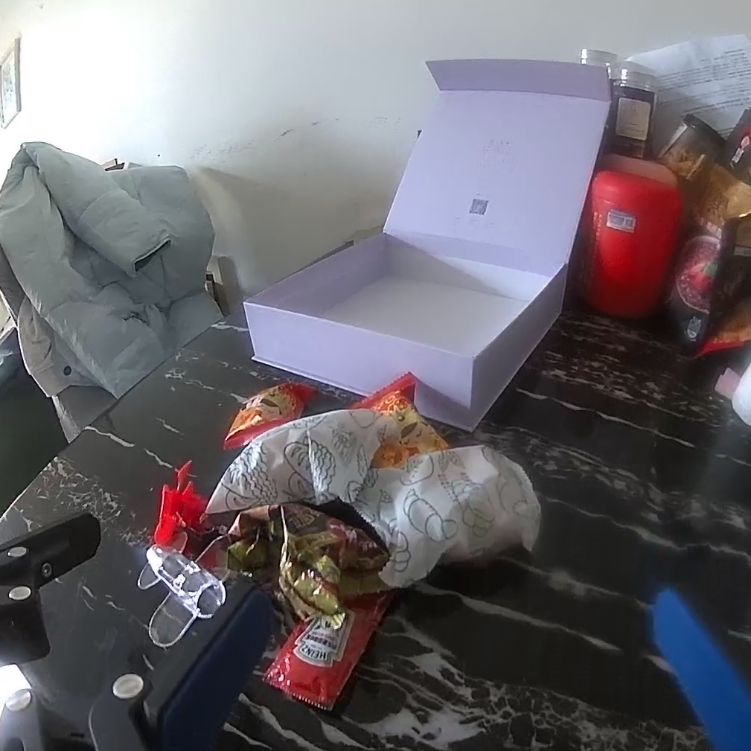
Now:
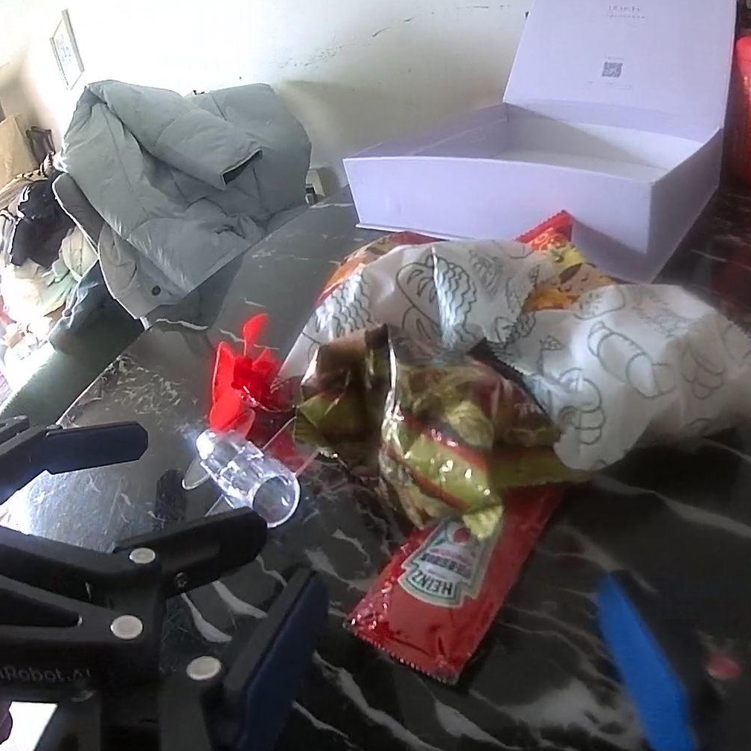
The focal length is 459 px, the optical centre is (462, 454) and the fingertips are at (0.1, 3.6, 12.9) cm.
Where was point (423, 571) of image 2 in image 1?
[308, 645]
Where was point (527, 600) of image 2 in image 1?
[373, 662]
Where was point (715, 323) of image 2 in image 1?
[494, 484]
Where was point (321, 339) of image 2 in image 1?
[234, 490]
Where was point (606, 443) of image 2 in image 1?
[413, 570]
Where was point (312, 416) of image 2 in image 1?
[238, 555]
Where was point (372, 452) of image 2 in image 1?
[274, 575]
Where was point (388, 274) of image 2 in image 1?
[278, 449]
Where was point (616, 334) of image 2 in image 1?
[421, 500]
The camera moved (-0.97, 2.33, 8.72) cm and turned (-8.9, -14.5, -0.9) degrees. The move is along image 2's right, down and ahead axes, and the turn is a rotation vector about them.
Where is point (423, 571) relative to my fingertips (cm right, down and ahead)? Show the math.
Match in image 1: (308, 645)
Lens distortion: too large to triangulate
Estimated depth ≈ 11.9 cm
Right of the camera = (x − centre x) × depth / focal length = (423 − 462) × 11.9 / 459 = -1.0 cm
Down from the camera = (y − centre y) × depth / focal length = (571 − 454) × 11.9 / 459 = 3.0 cm
From the fingertips = (right, down, depth) − fingertips = (-1.0, 3.0, 11.9) − (0.1, 3.6, 12.9) = (-1.1, -0.6, -1.0) cm
Between the fingers? yes
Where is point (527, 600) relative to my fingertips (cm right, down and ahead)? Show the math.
Match in image 1: (373, 662)
Lens distortion: too large to triangulate
Estimated depth ≈ 12.8 cm
Right of the camera ≈ 1.9 cm
Down from the camera ≈ 4.3 cm
From the fingertips = (right, down, depth) − fingertips = (1.9, 4.3, 12.8) − (0.1, 3.6, 12.9) = (1.8, 0.7, -0.1) cm
Between the fingers? yes
